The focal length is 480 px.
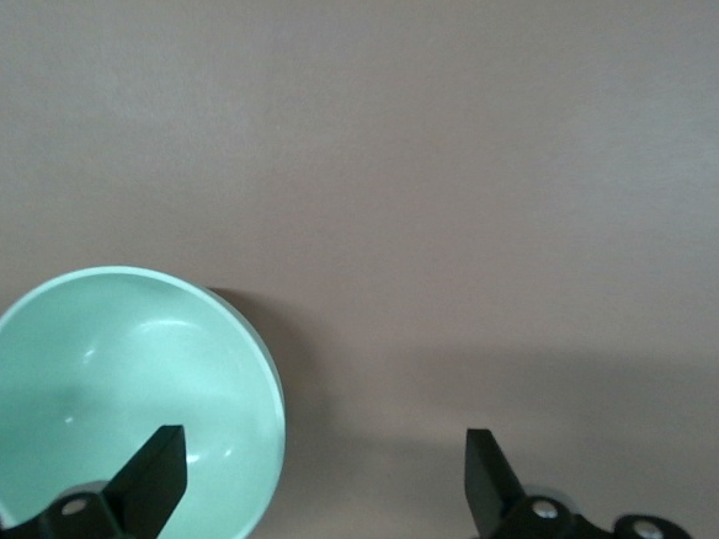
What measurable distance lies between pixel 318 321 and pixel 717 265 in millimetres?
198

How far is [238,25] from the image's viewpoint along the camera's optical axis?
0.760 ft

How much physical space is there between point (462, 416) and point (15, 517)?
0.210 metres

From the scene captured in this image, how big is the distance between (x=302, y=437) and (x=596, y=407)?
0.493ft

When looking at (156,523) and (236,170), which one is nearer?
(156,523)

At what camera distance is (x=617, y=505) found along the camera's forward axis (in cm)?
24.2

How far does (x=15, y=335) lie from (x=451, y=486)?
217 mm

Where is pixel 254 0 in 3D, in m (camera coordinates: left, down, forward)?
(0.051, -0.132, 0.230)

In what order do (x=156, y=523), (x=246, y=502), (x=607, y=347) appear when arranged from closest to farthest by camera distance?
(x=156, y=523)
(x=246, y=502)
(x=607, y=347)

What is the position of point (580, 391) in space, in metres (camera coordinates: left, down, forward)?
(-0.111, 0.062, 0.238)

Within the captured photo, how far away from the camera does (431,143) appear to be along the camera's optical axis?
0.232 m

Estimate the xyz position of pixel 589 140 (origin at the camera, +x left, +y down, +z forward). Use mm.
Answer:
(-111, -62, 228)

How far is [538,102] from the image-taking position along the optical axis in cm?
22.8

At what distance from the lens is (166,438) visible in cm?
13.9

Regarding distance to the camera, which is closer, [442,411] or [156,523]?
[156,523]

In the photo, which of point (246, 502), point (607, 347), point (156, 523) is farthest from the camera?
point (607, 347)

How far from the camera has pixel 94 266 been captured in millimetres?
245

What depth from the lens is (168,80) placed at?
0.235 meters

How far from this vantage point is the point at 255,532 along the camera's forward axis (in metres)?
0.253

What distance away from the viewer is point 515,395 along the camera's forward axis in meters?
0.240

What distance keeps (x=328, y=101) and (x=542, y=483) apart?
22.1 cm

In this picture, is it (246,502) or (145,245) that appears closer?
(246,502)

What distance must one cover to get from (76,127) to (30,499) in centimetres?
17.8
